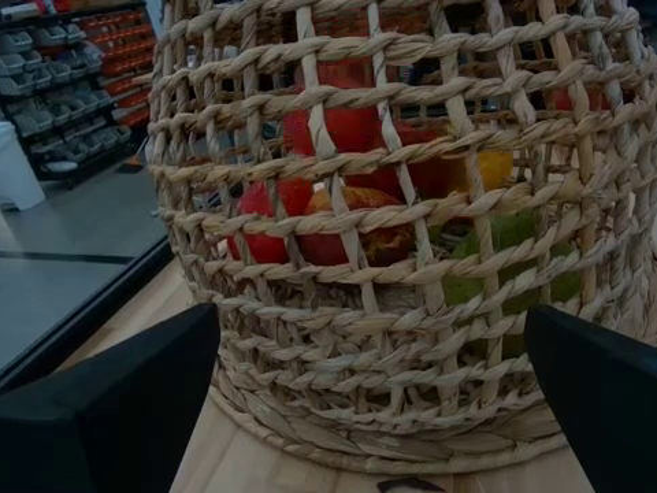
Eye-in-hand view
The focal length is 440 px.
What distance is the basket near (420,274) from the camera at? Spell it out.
eighteen centimetres
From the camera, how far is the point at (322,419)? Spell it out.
twenty-four centimetres
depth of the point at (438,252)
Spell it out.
eighteen centimetres
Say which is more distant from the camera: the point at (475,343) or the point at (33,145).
the point at (33,145)
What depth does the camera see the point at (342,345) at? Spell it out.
twenty centimetres
